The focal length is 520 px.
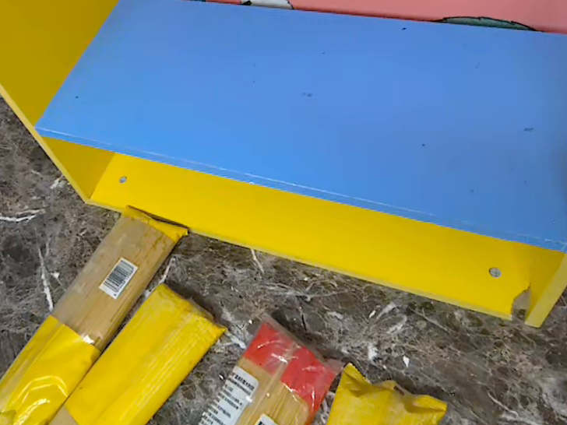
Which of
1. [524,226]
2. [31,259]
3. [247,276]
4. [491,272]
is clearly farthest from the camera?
[31,259]

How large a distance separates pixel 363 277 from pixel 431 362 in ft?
0.311

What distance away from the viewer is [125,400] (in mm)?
486

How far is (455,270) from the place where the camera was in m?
0.533

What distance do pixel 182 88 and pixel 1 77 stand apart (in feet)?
0.564

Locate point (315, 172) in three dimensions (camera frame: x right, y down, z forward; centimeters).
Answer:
(2.5, -3.3, 44.7)

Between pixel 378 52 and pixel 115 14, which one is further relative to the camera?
pixel 115 14

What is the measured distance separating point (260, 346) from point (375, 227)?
0.556ft

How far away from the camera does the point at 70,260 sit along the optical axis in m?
0.603

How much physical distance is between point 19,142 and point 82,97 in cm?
24.3

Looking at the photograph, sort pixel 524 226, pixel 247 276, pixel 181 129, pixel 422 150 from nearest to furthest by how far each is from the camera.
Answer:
pixel 524 226
pixel 422 150
pixel 181 129
pixel 247 276

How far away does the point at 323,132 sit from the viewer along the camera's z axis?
46.7cm

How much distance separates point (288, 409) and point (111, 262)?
22.9 centimetres

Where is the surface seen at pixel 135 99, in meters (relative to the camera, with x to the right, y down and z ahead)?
(-0.153, -0.109, 0.518)

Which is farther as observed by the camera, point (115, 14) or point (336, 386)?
point (115, 14)

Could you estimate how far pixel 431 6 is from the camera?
62.3 centimetres

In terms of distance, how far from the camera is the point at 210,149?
475 mm

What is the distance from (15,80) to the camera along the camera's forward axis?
0.480 m

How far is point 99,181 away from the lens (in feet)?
2.100

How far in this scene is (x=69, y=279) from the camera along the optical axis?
0.592 m

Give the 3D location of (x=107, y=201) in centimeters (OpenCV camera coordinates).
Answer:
(-21.8, -1.4, 62.7)

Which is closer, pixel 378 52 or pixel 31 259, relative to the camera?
pixel 378 52

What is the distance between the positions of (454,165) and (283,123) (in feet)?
0.491
